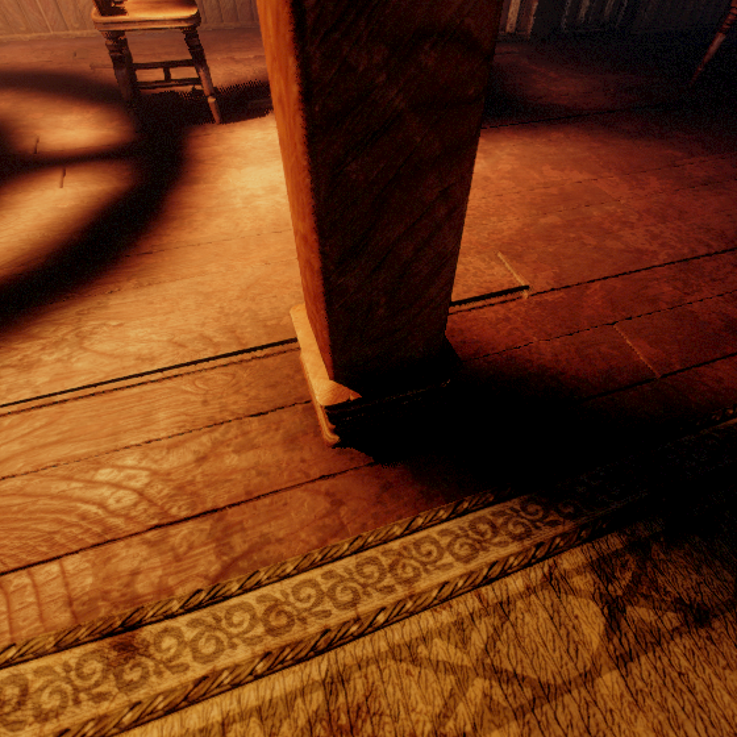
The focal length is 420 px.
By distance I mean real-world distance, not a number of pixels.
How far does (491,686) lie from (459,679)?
2.3 inches

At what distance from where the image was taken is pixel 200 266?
1.72m

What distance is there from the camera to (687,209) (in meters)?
2.00

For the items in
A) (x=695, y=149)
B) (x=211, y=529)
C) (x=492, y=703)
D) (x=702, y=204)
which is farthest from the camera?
(x=695, y=149)

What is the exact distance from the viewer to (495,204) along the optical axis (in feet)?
6.68

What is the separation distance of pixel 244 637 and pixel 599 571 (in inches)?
29.9

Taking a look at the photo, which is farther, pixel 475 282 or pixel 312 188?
pixel 475 282

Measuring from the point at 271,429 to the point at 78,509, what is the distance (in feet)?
1.62

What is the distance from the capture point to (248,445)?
116 cm

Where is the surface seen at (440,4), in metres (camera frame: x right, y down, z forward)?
(0.09, -0.46, 0.55)

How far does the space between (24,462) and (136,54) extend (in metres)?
3.98

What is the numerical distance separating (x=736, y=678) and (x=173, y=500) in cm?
125

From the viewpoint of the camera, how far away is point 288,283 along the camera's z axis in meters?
1.64

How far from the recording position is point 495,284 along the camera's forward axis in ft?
5.17

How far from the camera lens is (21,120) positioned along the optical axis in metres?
2.76

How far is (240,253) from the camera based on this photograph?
5.82 ft

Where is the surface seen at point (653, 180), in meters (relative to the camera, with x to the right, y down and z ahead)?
(1.50, -0.98, 2.20)

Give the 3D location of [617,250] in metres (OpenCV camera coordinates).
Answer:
(1.06, -0.50, 1.77)

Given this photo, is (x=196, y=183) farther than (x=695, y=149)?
No

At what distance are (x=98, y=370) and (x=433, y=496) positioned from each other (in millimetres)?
1085

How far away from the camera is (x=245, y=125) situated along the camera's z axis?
2704 mm

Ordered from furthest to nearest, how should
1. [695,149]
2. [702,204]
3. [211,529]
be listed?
[695,149] > [702,204] > [211,529]

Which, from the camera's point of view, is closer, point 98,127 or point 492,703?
point 492,703
